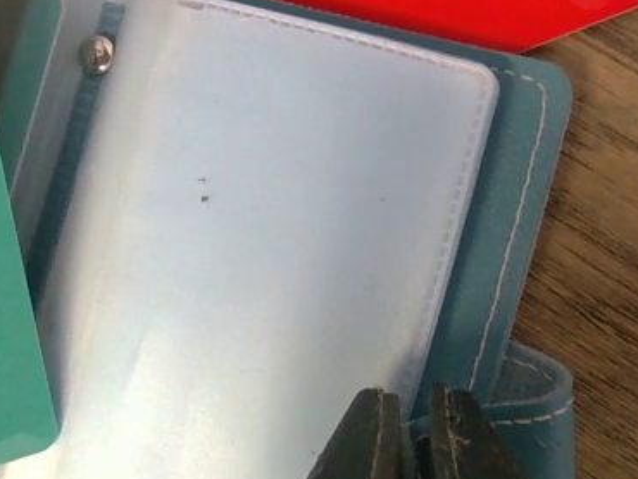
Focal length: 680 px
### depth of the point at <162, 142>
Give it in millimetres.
about 104 millimetres

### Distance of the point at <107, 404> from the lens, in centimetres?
about 10.9 centimetres

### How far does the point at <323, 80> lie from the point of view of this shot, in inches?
about 3.8 inches

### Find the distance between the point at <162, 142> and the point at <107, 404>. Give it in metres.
about 0.041 metres

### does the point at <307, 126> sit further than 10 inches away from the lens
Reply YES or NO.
NO

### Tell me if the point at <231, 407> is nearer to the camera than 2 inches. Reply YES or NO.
NO

